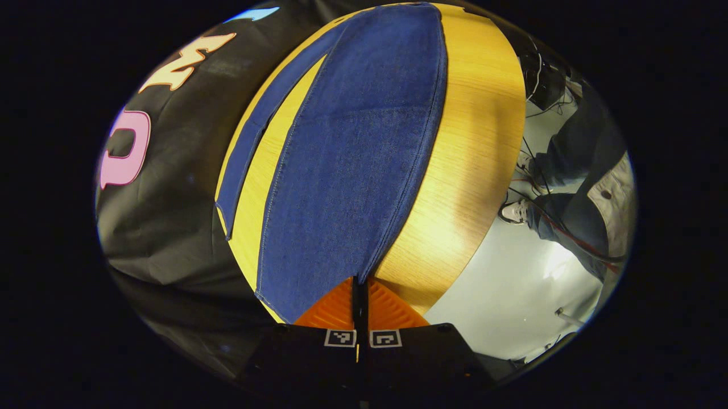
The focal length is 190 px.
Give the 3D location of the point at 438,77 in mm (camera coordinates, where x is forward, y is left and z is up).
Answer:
(103, -61, 122)

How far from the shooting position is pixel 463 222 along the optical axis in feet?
0.323

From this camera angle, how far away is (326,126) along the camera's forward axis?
0.167 metres

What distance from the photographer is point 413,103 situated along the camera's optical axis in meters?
0.116

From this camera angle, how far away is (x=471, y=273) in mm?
720

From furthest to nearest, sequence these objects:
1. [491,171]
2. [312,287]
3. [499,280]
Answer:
[499,280] → [312,287] → [491,171]

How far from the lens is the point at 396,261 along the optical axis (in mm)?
121

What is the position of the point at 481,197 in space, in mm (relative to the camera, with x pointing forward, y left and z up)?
(93, -70, 7)

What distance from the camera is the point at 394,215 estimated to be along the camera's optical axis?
121 mm

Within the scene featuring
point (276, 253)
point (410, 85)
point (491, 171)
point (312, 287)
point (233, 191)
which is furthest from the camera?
point (233, 191)

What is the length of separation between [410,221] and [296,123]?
0.196m

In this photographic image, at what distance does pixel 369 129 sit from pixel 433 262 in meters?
0.124

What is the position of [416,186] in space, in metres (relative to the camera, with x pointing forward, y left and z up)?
(0.115, -0.034, 0.016)

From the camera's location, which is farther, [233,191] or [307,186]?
[233,191]

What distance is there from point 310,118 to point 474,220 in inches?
7.95

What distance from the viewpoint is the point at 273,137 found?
25.0 cm

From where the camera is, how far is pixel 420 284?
110 mm

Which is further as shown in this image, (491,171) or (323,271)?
(323,271)

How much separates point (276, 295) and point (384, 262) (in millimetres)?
174

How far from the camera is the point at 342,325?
7.5 centimetres

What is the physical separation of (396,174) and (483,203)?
62mm

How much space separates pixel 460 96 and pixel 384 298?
0.559 feet

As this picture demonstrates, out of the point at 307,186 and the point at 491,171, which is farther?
the point at 307,186
